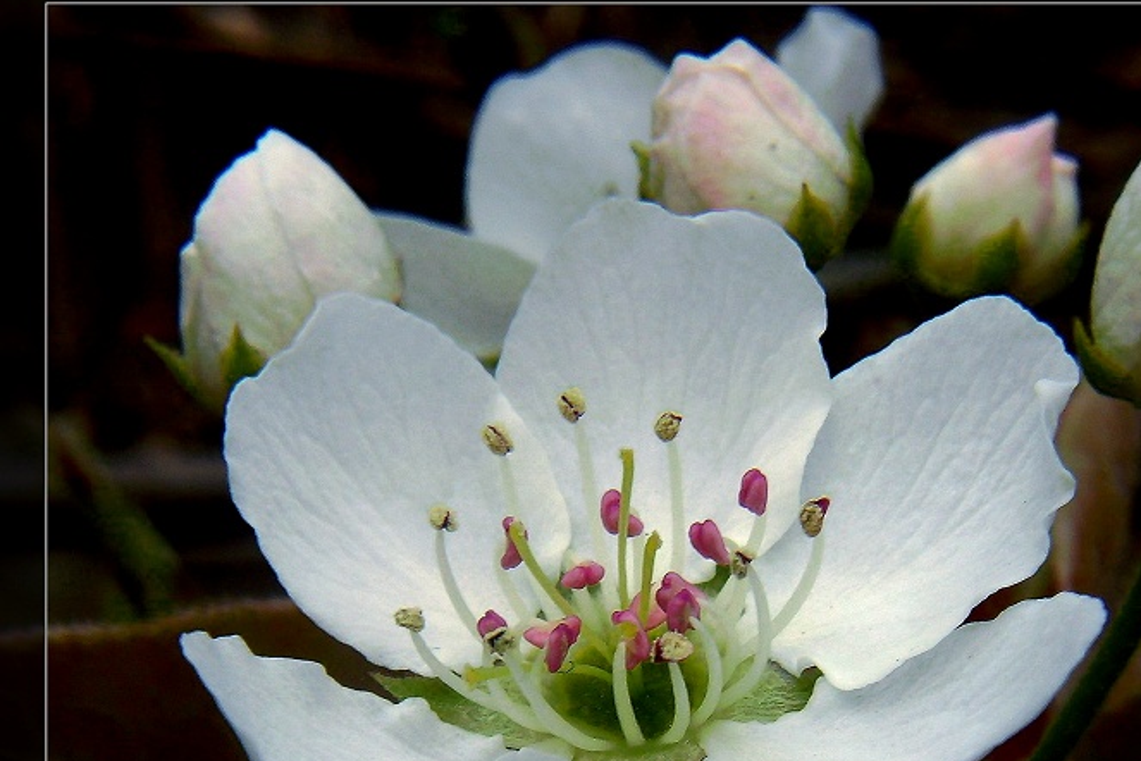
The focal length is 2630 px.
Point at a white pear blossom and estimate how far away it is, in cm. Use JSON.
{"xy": [644, 546], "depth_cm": 9.1}
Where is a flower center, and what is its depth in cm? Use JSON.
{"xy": [620, 612], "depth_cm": 8.8}
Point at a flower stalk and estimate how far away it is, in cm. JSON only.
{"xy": [1114, 644], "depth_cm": 8.9}
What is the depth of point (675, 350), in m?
0.090
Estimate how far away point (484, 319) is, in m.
0.104
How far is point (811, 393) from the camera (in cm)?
8.8
